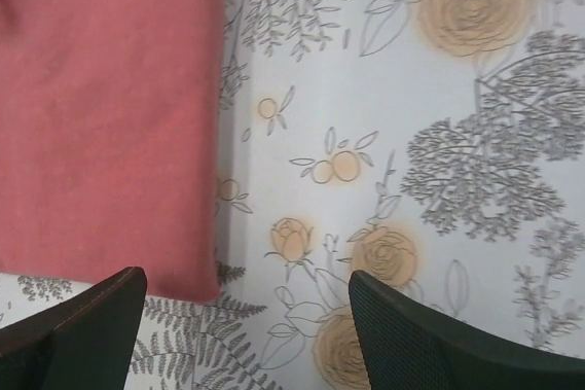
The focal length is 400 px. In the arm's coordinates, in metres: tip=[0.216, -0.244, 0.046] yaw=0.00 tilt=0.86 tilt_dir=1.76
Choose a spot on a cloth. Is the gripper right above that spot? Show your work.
Cloth: at (72, 86)
Where the gripper would land: (260, 267)
Offset right in the image ~ -0.081 m
Offset up in the image ~ 0.080 m
Image right, in the arm's axes = (cos(yaw), sin(yaw)) = (cos(0.00), sin(0.00)) = (1.000, 0.000)
Image up, in the arm's axes = (-sin(yaw), cos(yaw)) = (0.000, 1.000)
Move = offset right * image right + offset up * image up = -0.081 * (1.000, 0.000) + 0.080 * (0.000, 1.000) = (-0.081, 0.080) m
New position = tip + move = (0.216, -0.244) + (-0.081, 0.080) = (0.135, -0.164) m
Distance to move = sqrt((-0.081)**2 + 0.080**2) = 0.114 m
Lined up (within 0.02 m)? 0.114 >= 0.02, so no
